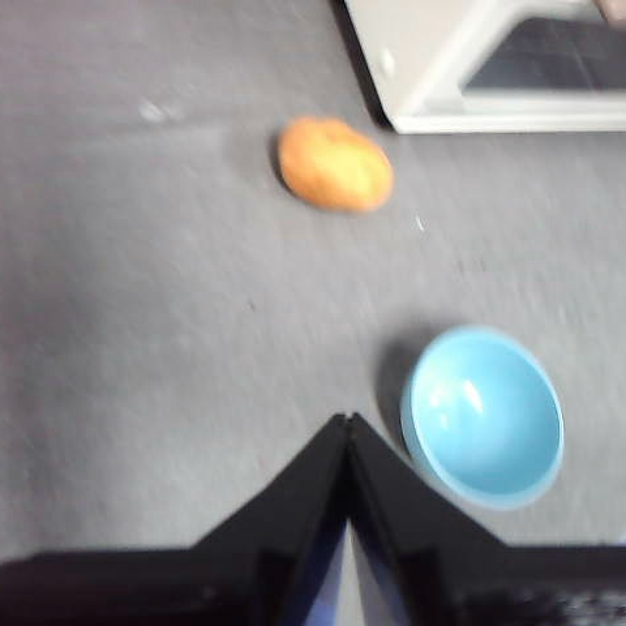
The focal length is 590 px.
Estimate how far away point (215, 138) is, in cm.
46.6
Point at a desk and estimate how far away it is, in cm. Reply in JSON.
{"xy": [90, 326], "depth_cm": 37.9}
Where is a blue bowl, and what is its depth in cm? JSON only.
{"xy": [483, 415], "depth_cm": 45.3}
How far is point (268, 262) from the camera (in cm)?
44.4
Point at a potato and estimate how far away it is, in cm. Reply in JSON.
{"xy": [333, 164], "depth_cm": 44.1}
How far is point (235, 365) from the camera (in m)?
0.405
